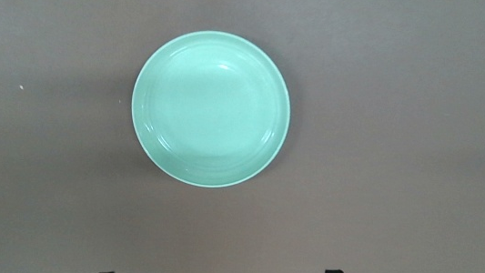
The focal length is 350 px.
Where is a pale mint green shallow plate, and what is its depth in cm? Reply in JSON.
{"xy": [210, 106], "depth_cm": 46.2}
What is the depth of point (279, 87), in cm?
43.8
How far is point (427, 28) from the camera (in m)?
0.434
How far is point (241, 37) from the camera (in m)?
0.442
